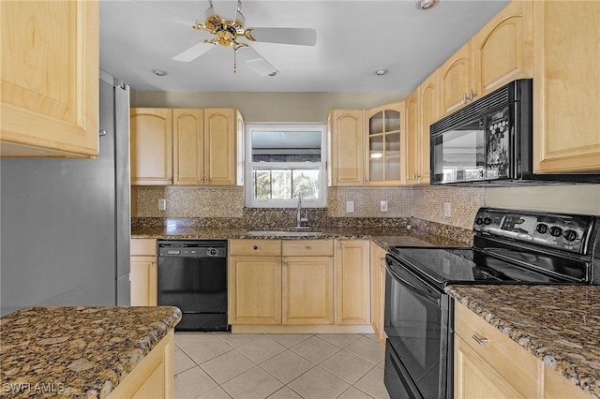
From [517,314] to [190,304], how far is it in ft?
7.94

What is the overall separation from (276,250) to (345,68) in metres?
1.73

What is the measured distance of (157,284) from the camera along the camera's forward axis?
8.38 feet

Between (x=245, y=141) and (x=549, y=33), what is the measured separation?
266 cm

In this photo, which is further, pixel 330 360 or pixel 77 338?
pixel 330 360

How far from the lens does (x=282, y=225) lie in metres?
3.15

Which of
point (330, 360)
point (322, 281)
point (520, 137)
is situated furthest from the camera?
point (322, 281)

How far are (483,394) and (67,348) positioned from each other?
117cm

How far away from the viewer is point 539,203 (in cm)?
154

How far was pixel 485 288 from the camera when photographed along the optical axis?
1076mm

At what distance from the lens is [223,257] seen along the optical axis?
255cm

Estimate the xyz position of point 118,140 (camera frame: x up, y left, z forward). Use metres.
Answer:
(0.27, 0.83, 1.33)

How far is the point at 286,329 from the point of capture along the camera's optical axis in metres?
2.57

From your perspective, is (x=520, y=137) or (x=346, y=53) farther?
(x=346, y=53)

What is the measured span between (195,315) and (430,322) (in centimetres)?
203

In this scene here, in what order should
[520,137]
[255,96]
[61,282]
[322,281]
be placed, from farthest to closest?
[255,96] → [322,281] → [520,137] → [61,282]

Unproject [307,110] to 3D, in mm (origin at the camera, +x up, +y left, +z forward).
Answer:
(990, -78, 3199)

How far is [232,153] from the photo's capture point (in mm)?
2854

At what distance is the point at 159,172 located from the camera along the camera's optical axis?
2.85m

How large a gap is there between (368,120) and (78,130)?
2.56 m

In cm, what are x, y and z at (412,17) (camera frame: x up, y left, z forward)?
(115, -71, 182)

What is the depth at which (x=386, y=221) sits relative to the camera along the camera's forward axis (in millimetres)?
3100

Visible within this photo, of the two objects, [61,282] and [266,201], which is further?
[266,201]
